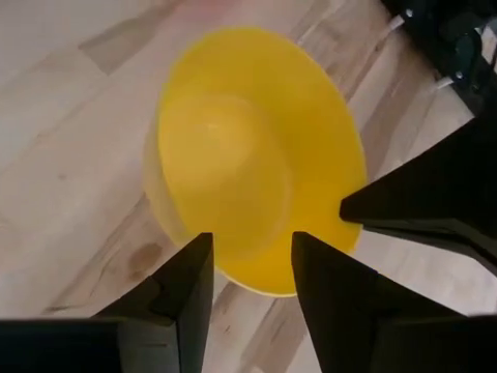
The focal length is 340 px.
In the approach direction, what's the distance between the fingertips and the yellow bowl at 255,159? Roughly is fine. Answer: 87mm from the fingertips.
